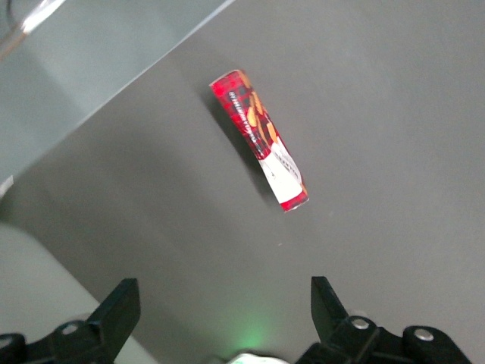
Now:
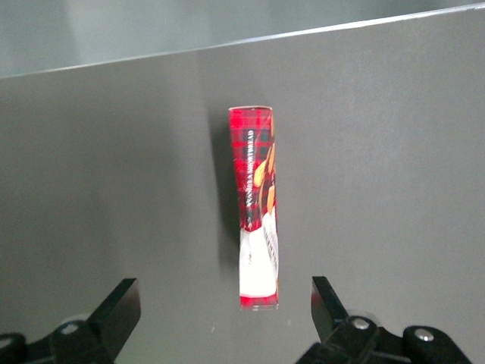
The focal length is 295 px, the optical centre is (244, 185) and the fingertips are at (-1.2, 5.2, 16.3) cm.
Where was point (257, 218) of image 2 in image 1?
[265, 148]
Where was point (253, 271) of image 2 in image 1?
[280, 184]
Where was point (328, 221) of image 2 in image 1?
[323, 127]
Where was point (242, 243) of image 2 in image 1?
[263, 169]
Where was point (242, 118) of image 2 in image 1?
[221, 87]
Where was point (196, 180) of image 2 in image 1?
[215, 145]
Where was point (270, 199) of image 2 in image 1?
[272, 132]
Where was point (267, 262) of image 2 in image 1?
[288, 175]
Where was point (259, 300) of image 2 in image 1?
[294, 201]
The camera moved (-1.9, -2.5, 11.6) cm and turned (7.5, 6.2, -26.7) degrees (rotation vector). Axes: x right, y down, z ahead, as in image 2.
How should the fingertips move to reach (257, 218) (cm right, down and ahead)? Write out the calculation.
Same point in image 1: (265, 148)
Lens distortion: small
Corrected for the turn = (265, 148) rotated by (-7.5, -6.2, 26.7) degrees = (240, 191)
Disparity in y = 191 - 218 = -27 px
Pixels from centre = 191 - 185 = 6 px
Depth = (focal length × move down - pixels from centre × move ahead) / disparity = (295 × (-2.5) - 6 × 11.6) / (-27) = (-737.5 - 69.6) / (-27) = -807.1 / (-27) = 29.9 cm
Right of the camera = (x - centre x) × depth / focal length = (257 - 244) × 29.9 / 295 = 1.3 cm
Down from the camera = (y - centre y) × depth / focal length = (218 - 185) × 29.9 / 295 = 3.3 cm
From the fingertips = (right, down, depth) - fingertips = (1.3, 3.3, 29.9) - (-1.2, 5.2, 16.3) = (2.5, -1.9, 13.6) cm
Is that point where the fingertips would close? no
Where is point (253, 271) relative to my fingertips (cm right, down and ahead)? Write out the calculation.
Same point in image 1: (280, 184)
Lens distortion: small
Corrected for the turn = (280, 184) rotated by (-7.5, -6.2, 26.7) degrees = (237, 230)
Disparity in y = 230 - 271 = -41 px
Pixels from centre = 230 - 185 = 45 px
Depth = (focal length × move down - pixels from centre × move ahead) / disparity = (295 × (-2.5) - 45 × 11.6) / (-41) = (-737.5 - 522) / (-41) = -1259.5 / (-41) = 30.7 cm
Right of the camera = (x - centre x) × depth / focal length = (253 - 244) × 30.7 / 295 = 0.9 cm
Down from the camera = (y - centre y) × depth / focal length = (271 - 185) × 30.7 / 295 = 8.9 cm
From the fingertips = (right, down, depth) - fingertips = (0.9, 8.9, 30.7) - (-1.2, 5.2, 16.3) = (2.1, 3.7, 14.4) cm
Is that point where the fingertips would close? no
